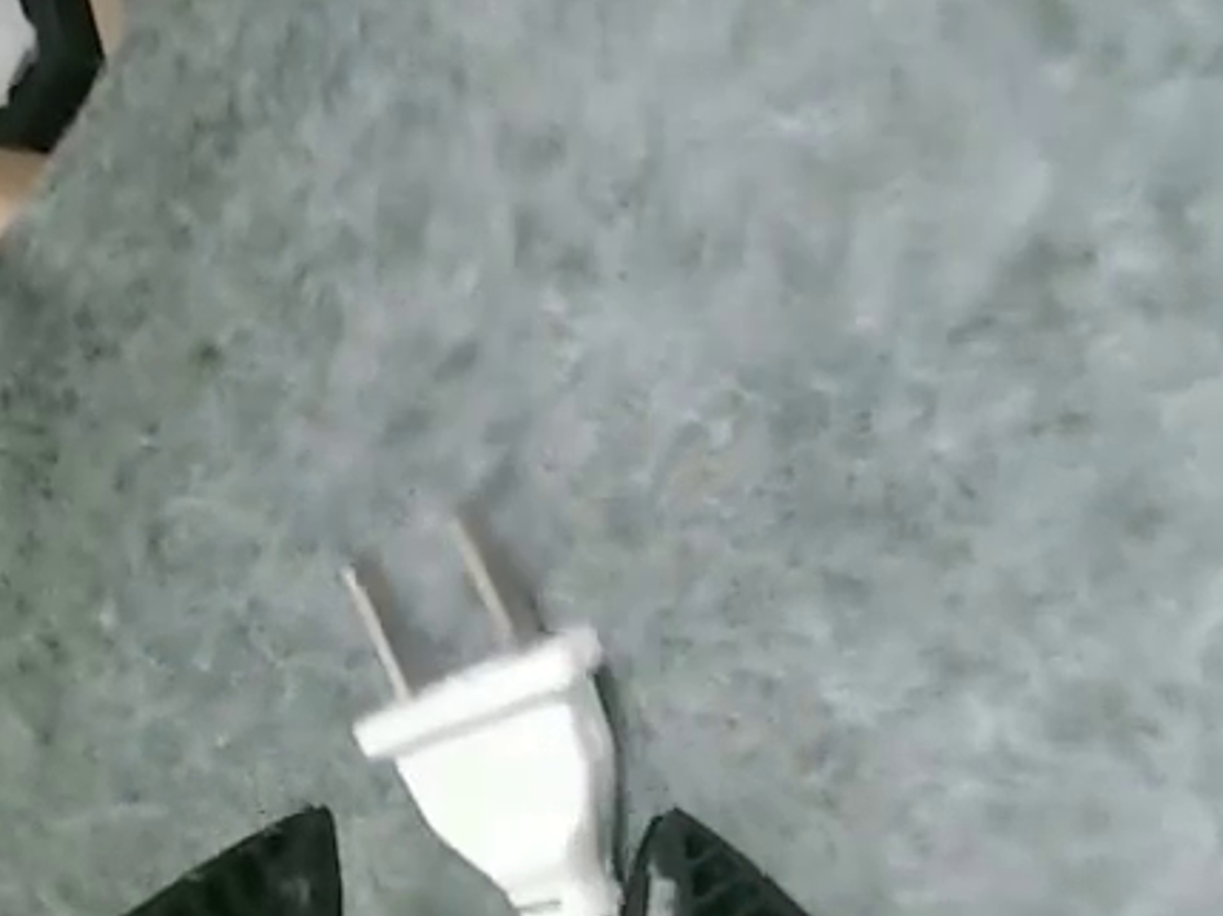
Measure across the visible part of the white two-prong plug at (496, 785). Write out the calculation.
Physical span ≈ 2.1 cm
Edge pixels: (414, 797), (614, 769)
Span in the image = √((614 − 414)² + (797 − 769)²) = 202 px
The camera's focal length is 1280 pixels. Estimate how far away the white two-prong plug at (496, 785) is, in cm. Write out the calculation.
Depth = focal length × physical span ÷ span in the image = 1280 × 2.1 ÷ 202 = 13.3 cm
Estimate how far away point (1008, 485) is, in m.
0.109
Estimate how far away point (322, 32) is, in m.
0.131
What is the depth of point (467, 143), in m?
0.126
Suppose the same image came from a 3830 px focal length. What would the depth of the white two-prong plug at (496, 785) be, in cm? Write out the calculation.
Depth = focal length × physical span ÷ span in the image = 3830 × 2.1 ÷ 202 = 39.8 cm
